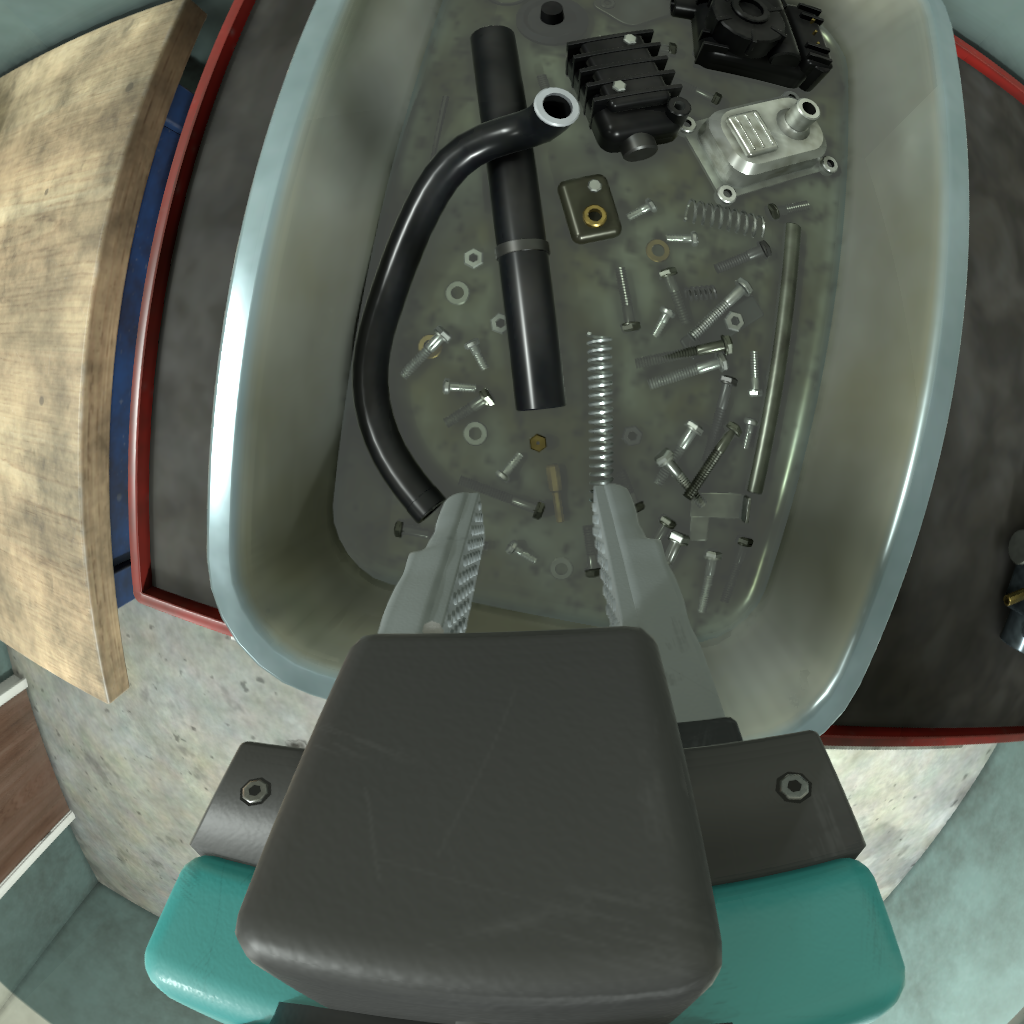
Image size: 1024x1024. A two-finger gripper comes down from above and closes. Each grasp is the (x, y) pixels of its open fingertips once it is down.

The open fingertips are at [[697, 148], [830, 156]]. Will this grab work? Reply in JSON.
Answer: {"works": true}

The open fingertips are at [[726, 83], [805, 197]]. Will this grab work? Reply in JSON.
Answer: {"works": true}

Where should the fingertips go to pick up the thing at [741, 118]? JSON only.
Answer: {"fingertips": [[734, 89], [792, 193]]}

